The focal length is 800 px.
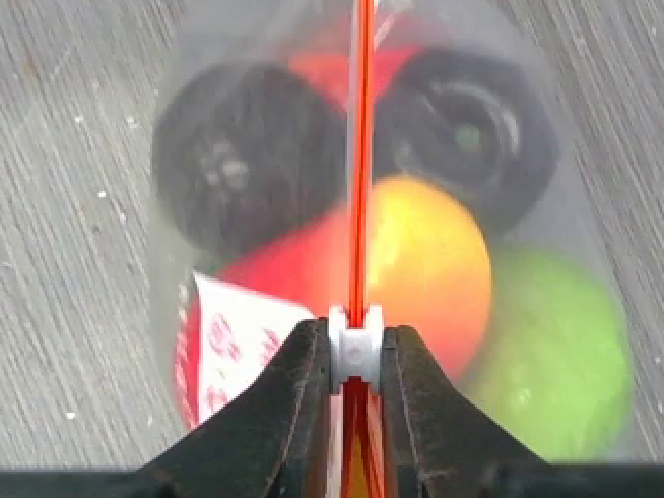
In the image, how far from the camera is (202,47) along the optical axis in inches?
14.06

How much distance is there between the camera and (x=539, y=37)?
0.36 meters

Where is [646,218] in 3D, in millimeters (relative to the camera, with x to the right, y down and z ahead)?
(146, -14, 363)

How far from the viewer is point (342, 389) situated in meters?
0.13

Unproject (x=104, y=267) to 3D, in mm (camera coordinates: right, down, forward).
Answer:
(-98, 8, 349)

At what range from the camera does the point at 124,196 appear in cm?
35.2

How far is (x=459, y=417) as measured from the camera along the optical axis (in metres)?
0.10

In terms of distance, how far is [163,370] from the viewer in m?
0.35

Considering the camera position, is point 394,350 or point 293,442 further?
point 394,350

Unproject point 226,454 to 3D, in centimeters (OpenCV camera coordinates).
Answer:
(-1.1, 2.2, 8.6)

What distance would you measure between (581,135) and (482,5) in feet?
0.25

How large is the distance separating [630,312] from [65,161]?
26.1 centimetres

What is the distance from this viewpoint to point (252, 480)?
0.253 feet

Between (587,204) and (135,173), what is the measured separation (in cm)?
20.4

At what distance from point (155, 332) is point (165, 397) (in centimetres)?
2.8

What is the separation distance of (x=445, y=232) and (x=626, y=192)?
0.19 metres

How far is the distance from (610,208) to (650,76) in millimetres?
66

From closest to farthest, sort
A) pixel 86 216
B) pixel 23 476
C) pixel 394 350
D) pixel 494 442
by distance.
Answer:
1. pixel 23 476
2. pixel 494 442
3. pixel 394 350
4. pixel 86 216

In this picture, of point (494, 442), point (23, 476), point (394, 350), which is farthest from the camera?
point (394, 350)

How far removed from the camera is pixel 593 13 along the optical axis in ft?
1.21

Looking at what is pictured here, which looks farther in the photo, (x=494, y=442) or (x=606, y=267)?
(x=606, y=267)

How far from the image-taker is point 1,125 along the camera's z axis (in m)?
0.35
